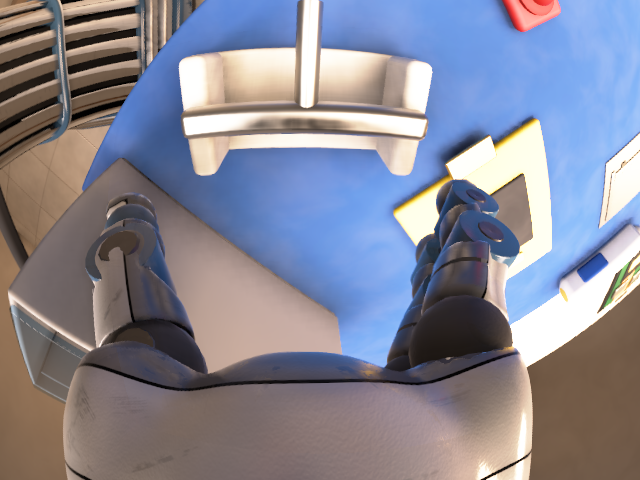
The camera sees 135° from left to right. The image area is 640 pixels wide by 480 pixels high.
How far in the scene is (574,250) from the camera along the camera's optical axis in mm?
258

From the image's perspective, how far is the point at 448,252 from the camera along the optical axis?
0.234 feet

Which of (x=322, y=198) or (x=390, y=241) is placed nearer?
(x=322, y=198)

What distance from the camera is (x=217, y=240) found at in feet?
0.63

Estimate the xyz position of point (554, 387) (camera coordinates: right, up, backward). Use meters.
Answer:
(1.855, -1.167, -1.350)

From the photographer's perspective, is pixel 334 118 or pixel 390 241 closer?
pixel 334 118

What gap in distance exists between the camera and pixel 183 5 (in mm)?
453

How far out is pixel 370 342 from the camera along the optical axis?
1.100 ft

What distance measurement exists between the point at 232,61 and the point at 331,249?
15.4 centimetres

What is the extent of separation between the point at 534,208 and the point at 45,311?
13.44 inches

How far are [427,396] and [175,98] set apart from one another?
0.18 meters

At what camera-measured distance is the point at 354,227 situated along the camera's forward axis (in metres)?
0.21

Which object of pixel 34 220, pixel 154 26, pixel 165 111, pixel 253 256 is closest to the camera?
pixel 165 111

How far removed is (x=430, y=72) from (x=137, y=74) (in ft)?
2.35

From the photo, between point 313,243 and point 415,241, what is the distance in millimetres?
82

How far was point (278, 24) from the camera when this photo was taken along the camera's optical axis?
110 mm

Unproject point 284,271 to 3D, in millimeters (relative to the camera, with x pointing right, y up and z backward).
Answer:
(-31, -27, -232)

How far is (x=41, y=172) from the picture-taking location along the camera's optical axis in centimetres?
77.3

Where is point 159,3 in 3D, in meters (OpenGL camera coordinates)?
(-0.390, 0.574, -0.397)

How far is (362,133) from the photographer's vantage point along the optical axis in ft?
0.36

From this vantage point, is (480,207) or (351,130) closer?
(480,207)

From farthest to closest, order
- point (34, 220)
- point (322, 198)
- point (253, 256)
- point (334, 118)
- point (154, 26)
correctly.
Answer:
point (34, 220) → point (154, 26) → point (253, 256) → point (322, 198) → point (334, 118)

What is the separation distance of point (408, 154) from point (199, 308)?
0.470 ft
